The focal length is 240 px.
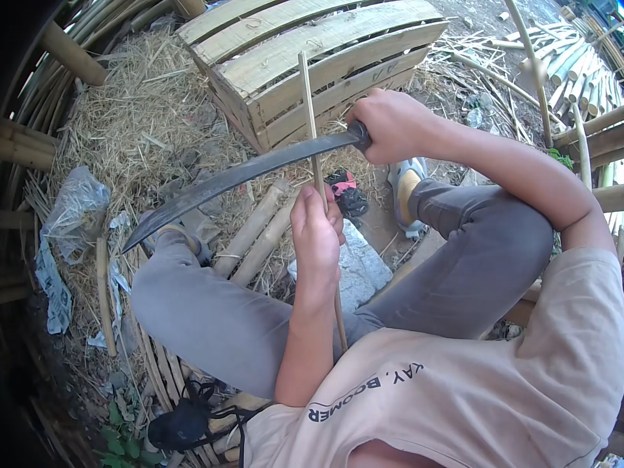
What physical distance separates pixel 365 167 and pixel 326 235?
1.633ft

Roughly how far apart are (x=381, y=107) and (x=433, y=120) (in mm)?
60

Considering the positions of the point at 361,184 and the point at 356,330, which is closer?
the point at 356,330

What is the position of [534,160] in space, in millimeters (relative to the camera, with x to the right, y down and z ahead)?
(238, -85, 167)

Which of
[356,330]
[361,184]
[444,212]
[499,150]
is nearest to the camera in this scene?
[499,150]

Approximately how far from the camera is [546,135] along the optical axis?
0.69 metres

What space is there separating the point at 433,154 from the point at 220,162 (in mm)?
646

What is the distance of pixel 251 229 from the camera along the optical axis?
24.79 inches

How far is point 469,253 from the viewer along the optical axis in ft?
0.85

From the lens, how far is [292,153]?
24.4 centimetres

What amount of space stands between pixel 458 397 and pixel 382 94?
324 millimetres

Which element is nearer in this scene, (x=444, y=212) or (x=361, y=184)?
(x=444, y=212)

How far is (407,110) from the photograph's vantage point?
226mm

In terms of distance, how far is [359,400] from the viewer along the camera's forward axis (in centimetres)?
20.0

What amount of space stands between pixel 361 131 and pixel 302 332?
0.24 m

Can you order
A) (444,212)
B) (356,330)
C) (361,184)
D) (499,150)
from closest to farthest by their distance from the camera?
(499,150) → (444,212) → (356,330) → (361,184)

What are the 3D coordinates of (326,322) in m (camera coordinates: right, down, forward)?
(0.016, 0.109, 0.283)

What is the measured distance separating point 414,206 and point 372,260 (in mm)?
168

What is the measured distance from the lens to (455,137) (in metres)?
0.20

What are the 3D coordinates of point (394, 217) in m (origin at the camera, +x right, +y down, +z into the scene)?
(0.246, -0.050, 0.686)

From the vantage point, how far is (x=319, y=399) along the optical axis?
24.7 centimetres

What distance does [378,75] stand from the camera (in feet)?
1.75
